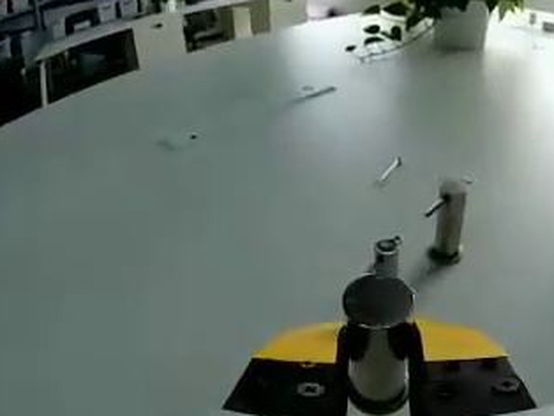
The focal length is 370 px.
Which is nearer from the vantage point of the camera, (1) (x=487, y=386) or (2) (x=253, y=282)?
(1) (x=487, y=386)

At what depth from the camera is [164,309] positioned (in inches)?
10.62

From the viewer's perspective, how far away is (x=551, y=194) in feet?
0.958

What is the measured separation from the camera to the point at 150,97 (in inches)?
27.70

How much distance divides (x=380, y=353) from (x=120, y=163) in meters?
0.461

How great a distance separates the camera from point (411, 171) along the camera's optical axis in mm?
365

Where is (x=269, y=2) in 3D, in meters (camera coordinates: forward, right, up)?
(2.973, -0.149, 1.794)

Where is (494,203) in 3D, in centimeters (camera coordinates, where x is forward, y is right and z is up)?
(30.1, 19.7, 0.0)

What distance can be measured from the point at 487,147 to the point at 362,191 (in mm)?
172

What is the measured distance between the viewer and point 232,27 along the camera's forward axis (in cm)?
355.4

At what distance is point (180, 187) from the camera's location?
406mm

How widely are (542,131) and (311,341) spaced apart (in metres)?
0.463

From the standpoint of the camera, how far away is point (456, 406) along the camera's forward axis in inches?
2.46

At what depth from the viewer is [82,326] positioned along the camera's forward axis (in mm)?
262

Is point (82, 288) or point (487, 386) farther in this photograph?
point (82, 288)

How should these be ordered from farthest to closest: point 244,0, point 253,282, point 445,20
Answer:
point 244,0 → point 445,20 → point 253,282

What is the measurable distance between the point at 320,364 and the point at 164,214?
1.013ft

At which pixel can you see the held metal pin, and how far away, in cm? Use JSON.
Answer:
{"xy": [378, 321], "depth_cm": 9.7}
